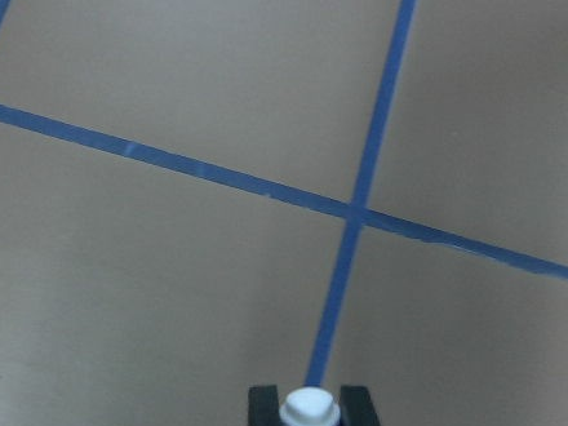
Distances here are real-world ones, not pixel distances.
### How far do you reckon the spot at column 567, row 200 is from the spot at column 8, row 296?
Roughly 35.3 cm in a straight line.

### What's the distance to the spot at column 567, row 200 from the camera position?
40.4 cm.

### Judge whether the spot at column 214, row 136 lies more than 80 cm away from the camera. Yes or no?
No

### Which is the more distant of the spot at column 329, row 7 and the spot at column 60, row 190?
The spot at column 329, row 7 sits farther back.

### whether the spot at column 350, row 98 is farther from the viewer than the spot at column 8, row 296
Yes or no?
Yes

### From the camera, how far is the spot at column 236, row 258?
35.4 cm from the camera.

